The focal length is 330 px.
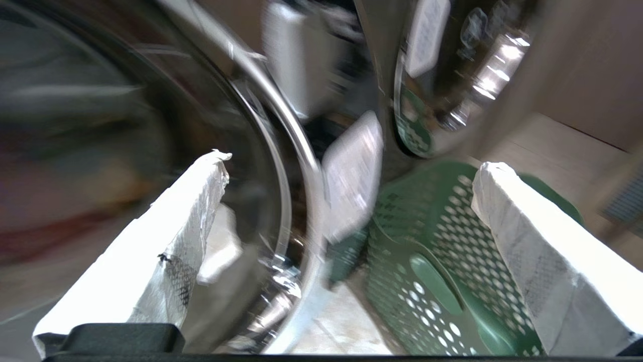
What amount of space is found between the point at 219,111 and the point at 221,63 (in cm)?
5.3

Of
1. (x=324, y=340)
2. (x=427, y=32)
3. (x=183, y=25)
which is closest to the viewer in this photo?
(x=183, y=25)

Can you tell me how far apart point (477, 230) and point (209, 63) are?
613mm

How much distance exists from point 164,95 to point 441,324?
0.476m

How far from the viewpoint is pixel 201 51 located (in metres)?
0.276

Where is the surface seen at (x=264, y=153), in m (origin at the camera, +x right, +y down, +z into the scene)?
(-0.064, -0.036, 0.373)

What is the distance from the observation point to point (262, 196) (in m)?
0.405

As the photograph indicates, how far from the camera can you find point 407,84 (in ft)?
1.521

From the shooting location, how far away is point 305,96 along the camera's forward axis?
358mm

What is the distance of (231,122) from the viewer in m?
0.341

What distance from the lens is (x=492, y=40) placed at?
611 mm

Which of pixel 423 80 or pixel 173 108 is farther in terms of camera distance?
pixel 423 80

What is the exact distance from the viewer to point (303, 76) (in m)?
0.344

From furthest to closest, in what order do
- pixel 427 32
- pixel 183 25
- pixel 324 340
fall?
pixel 324 340 → pixel 427 32 → pixel 183 25

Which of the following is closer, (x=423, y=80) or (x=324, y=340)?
(x=423, y=80)

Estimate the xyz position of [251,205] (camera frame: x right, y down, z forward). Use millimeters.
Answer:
(-86, 27, 409)

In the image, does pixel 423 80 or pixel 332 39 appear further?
pixel 423 80

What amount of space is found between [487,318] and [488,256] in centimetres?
15.8

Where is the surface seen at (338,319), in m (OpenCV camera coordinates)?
(0.040, 0.305, 0.737)

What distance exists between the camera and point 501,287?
677 mm

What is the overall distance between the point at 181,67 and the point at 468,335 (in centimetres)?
47.1

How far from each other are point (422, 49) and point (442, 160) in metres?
0.297

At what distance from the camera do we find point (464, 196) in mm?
674
